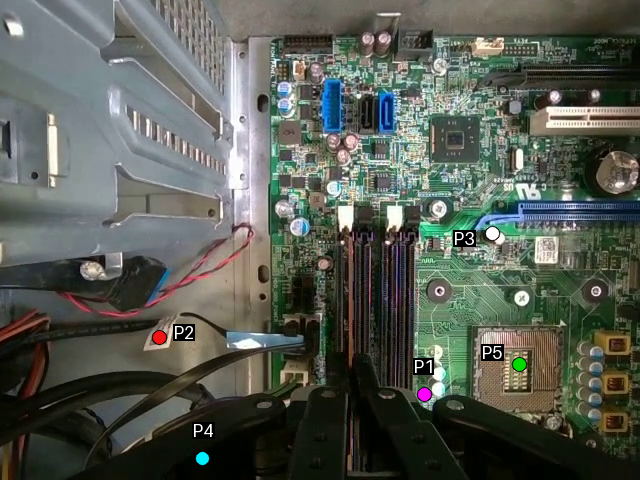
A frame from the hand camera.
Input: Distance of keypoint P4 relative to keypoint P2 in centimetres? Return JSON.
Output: {"result_cm": 11.0}
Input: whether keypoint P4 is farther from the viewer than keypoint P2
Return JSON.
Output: {"result": false}
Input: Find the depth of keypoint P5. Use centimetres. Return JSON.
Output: {"result_cm": 19.0}
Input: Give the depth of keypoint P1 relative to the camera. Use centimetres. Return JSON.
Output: {"result_cm": 19.1}
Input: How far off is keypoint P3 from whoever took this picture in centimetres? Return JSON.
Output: {"result_cm": 17.9}
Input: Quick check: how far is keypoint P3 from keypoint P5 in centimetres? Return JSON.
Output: {"result_cm": 6.7}
